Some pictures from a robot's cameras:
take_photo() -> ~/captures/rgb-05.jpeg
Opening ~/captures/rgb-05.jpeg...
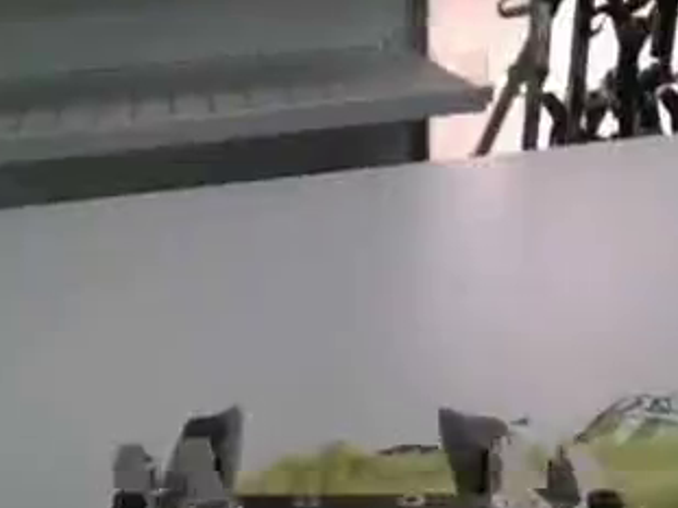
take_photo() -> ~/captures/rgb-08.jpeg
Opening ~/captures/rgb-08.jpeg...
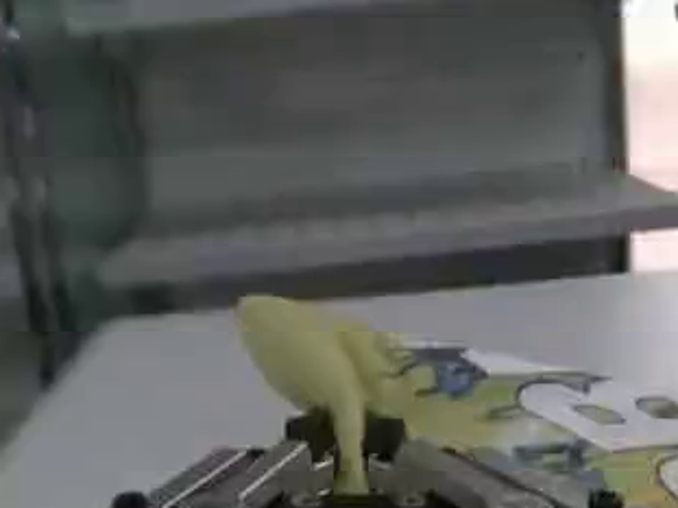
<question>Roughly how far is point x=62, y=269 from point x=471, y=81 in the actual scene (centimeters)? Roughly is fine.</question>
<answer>~82 centimetres</answer>
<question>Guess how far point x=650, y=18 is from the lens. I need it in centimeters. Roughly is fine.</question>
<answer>Somewhere near 136 centimetres.</answer>
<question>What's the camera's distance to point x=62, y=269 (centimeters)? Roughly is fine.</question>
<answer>About 93 centimetres from the camera.</answer>
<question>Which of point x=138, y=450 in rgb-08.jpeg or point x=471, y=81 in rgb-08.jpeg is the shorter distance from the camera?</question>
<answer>Point x=138, y=450 in rgb-08.jpeg is closer to the camera.</answer>
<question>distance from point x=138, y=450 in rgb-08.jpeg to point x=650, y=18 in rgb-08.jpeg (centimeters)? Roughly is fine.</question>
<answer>Looks like 132 centimetres.</answer>
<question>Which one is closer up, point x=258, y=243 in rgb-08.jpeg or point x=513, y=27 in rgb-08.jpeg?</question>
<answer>Point x=258, y=243 in rgb-08.jpeg is nearer the lens.</answer>
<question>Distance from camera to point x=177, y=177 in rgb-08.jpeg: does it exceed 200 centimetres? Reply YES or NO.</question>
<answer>NO</answer>
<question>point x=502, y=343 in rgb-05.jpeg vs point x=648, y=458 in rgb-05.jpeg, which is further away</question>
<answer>Point x=502, y=343 in rgb-05.jpeg is deeper.</answer>
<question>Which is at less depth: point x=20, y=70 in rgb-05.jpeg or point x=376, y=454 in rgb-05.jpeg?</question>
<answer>It's point x=376, y=454 in rgb-05.jpeg.</answer>
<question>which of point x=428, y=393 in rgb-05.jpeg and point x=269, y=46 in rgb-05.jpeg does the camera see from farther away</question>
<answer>I'd go with point x=269, y=46 in rgb-05.jpeg.</answer>
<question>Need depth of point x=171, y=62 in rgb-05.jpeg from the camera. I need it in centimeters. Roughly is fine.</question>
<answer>The camera is 131 centimetres from point x=171, y=62 in rgb-05.jpeg.</answer>
